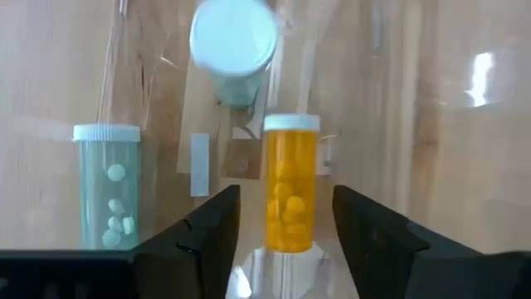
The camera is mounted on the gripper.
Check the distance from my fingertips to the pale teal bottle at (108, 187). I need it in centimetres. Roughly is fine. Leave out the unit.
9

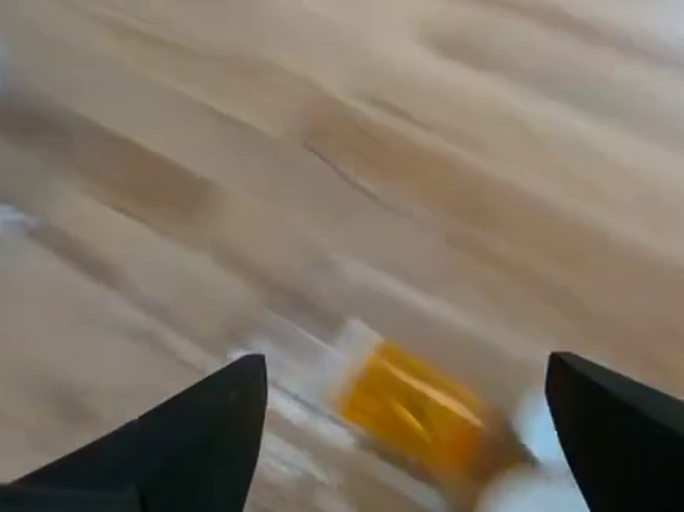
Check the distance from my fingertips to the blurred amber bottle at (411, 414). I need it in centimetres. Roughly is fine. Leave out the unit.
15

